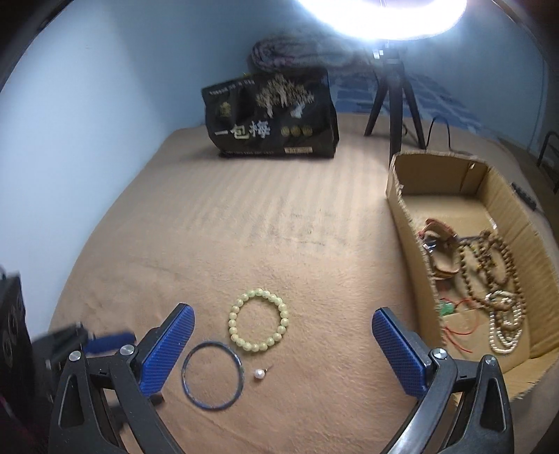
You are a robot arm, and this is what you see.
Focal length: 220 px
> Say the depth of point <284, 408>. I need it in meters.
about 0.143 meters
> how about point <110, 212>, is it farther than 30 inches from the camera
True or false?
false
